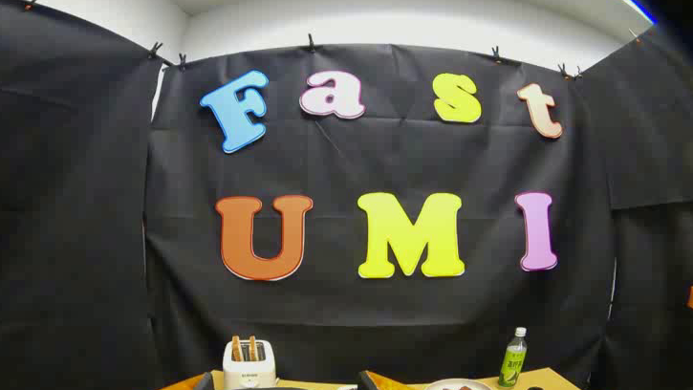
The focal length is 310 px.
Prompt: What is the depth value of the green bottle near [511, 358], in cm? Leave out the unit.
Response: 63.9

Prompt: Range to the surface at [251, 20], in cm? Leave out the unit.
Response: 125.5

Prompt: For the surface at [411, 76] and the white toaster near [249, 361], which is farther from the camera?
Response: surface at [411, 76]

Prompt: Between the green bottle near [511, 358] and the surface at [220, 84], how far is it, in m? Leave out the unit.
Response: 1.448

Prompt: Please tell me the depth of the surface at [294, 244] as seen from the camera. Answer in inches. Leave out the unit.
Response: 37.5

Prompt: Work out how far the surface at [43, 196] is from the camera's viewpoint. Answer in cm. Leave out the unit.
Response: 52.9

